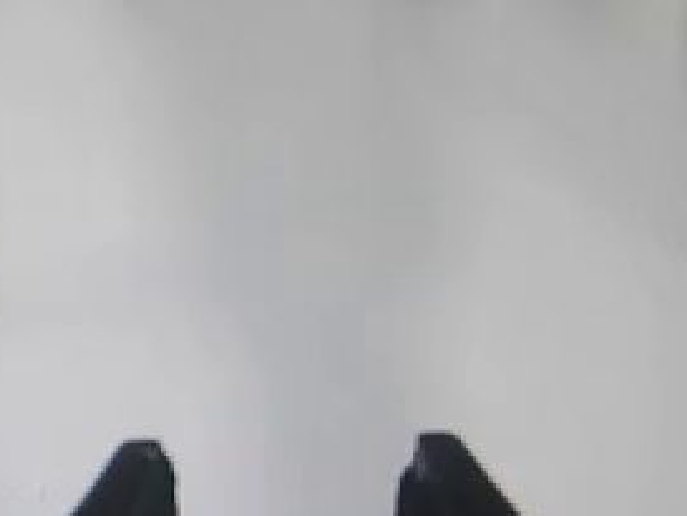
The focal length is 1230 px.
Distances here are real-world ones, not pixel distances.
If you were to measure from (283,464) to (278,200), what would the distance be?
6.8 cm

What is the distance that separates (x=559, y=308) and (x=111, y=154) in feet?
0.406

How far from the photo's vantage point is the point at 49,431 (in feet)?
1.065

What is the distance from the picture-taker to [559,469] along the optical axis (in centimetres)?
31.6

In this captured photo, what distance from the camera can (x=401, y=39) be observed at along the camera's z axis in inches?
12.68

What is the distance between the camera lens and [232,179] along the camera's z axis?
324mm

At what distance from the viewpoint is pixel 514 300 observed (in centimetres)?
31.8

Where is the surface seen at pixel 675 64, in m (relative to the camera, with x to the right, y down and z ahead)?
(0.084, -0.049, 0.317)

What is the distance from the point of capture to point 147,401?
1.060ft

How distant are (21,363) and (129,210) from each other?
0.050m

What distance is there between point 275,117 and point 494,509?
9.11 inches

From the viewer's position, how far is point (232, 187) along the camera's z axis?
1.061ft

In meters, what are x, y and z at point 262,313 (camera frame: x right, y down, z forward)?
(-0.021, 0.014, 0.322)

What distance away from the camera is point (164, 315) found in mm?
324

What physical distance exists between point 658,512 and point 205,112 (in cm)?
15.3

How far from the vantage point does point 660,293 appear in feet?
1.033

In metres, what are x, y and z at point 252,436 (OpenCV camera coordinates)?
(-0.024, 0.046, 0.321)

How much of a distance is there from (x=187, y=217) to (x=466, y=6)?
0.301 feet
